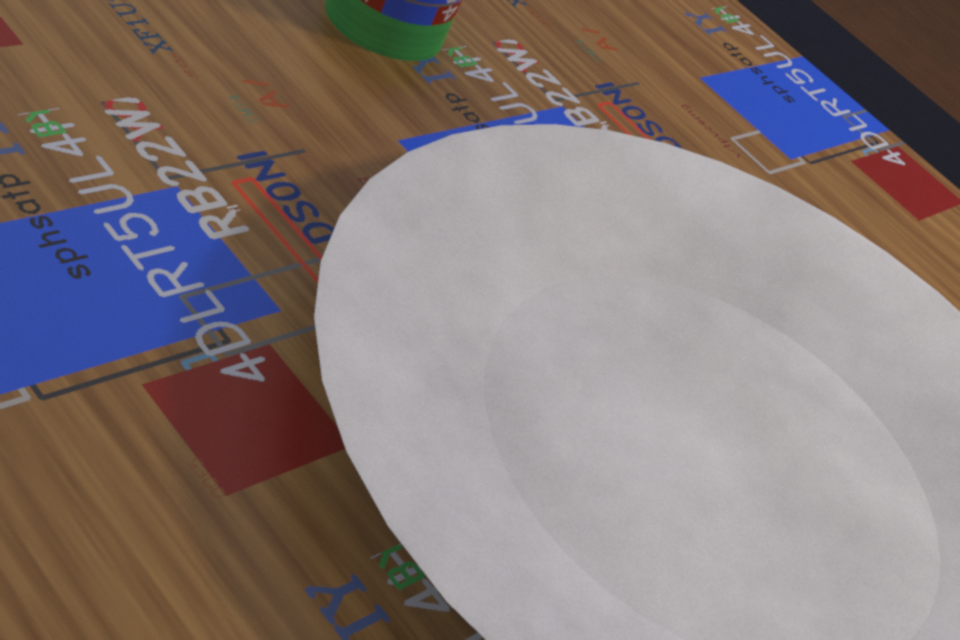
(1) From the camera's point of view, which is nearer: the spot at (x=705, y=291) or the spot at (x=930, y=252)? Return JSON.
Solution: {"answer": "spot at (x=705, y=291)"}
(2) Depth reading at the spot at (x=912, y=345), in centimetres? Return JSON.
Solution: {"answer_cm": 45.2}
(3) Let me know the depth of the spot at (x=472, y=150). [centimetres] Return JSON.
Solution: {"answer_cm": 42.5}
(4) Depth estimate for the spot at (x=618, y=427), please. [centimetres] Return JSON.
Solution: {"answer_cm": 38.4}
